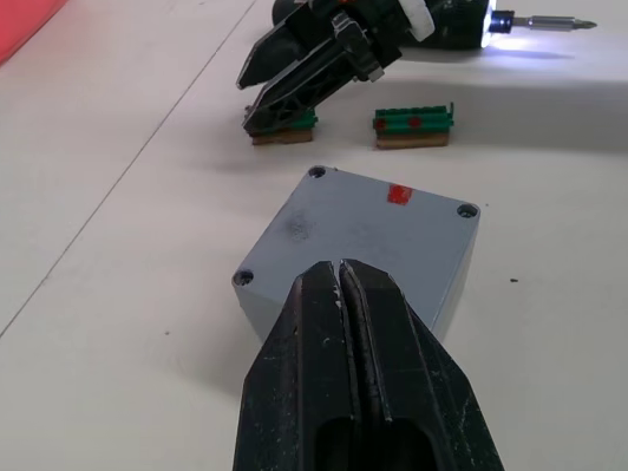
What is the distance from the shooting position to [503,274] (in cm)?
22.5

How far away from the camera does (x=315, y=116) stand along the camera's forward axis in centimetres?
30.3

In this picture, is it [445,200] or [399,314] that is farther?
[445,200]

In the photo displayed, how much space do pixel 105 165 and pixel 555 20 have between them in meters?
0.340

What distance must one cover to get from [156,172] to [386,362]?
28.6cm

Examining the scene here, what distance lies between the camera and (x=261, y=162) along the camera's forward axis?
30.3 centimetres

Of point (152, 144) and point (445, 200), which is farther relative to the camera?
point (152, 144)

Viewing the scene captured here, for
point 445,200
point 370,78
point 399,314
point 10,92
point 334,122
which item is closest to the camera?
point 399,314

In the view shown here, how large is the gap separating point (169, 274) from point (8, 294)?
105 mm

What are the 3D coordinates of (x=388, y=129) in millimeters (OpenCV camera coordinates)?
(45, -65, 285)

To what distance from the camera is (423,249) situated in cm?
17.1

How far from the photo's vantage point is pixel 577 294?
0.701 feet

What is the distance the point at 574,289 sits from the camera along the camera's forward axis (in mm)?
216

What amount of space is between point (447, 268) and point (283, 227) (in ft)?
0.212

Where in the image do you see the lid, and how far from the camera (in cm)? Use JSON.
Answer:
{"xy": [367, 234], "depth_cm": 17.8}

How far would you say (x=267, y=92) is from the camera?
278 millimetres

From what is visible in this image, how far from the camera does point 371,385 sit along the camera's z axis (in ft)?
0.203

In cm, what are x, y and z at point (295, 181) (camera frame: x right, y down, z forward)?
(-1.1, -3.3, 28.7)
